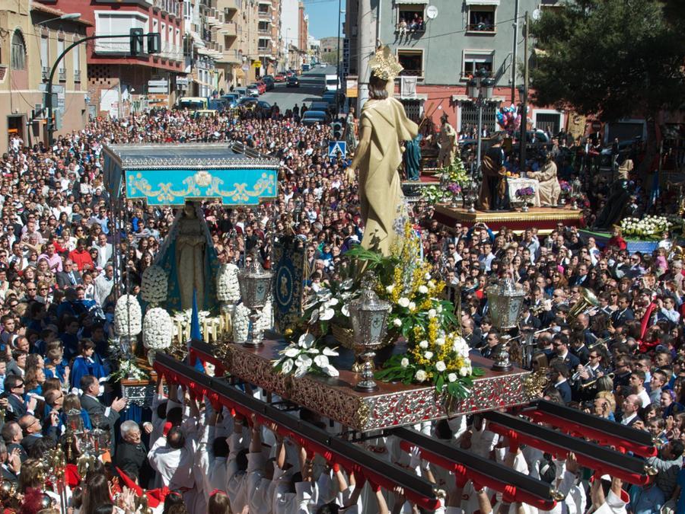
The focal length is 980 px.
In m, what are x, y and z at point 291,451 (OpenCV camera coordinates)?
(-0.38, 1.48, 7.43)

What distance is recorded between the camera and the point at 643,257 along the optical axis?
15.6m

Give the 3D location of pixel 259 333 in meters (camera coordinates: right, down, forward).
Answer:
(-0.67, 0.61, 7.90)

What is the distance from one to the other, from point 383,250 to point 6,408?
3.77 meters

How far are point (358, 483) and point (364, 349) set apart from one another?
908 millimetres

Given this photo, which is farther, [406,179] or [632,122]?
[632,122]

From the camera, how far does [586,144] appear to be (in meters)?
35.6

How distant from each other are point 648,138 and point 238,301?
22474mm

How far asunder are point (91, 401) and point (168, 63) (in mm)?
49512

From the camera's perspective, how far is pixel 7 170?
77.3ft

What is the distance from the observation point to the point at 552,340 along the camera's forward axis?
10462mm

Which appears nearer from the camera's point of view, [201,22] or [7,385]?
[7,385]

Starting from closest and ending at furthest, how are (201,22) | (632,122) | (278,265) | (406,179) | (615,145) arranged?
1. (278,265)
2. (406,179)
3. (615,145)
4. (632,122)
5. (201,22)

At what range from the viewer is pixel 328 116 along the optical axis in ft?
153

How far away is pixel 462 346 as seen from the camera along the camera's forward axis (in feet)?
21.4

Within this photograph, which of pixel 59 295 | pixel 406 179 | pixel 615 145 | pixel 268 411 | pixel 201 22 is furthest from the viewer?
pixel 201 22

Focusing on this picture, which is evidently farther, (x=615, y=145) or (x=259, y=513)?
(x=615, y=145)

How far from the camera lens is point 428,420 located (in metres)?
6.55

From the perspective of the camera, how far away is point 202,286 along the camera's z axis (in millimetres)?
11896

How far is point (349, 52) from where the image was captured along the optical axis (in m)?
51.9

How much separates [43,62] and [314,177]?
17.1m

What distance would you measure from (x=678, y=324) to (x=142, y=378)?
20.7 feet

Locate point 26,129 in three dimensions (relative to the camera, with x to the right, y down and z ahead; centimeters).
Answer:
(-1083, -438, 3357)
